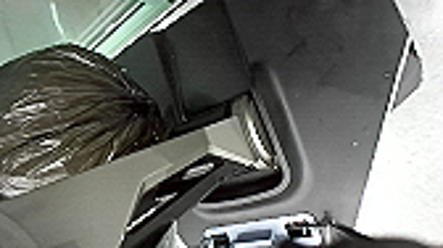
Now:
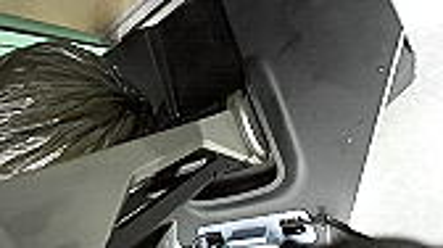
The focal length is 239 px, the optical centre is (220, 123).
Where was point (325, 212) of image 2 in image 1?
[331, 215]
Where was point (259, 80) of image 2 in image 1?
[265, 85]
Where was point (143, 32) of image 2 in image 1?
[151, 38]
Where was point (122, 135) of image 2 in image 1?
[130, 138]
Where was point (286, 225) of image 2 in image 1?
[291, 228]
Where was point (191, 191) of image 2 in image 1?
[197, 196]
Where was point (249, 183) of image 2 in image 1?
[255, 186]
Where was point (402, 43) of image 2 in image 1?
[407, 51]
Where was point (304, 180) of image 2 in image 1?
[309, 184]
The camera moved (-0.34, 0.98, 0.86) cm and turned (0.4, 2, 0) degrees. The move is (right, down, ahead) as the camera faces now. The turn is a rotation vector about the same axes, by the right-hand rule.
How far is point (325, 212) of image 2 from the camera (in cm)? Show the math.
In image 1: (331, 215)
Lens distortion: small
With the camera's turn undone = (331, 215) rotated by (-0.4, -2, 0) degrees = (321, 215)
Parallax in x = 321 - 325 = -4 px, too small to triangulate
Depth ≈ 37.9 cm
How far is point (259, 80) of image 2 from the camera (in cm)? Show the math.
In image 1: (265, 85)
Lens distortion: small
With the camera's turn undone = (265, 85) rotated by (-0.4, -2, 0) degrees = (256, 87)
Parallax in y = 87 - 80 = 7 px, too small to triangulate
Depth ≈ 40.9 cm
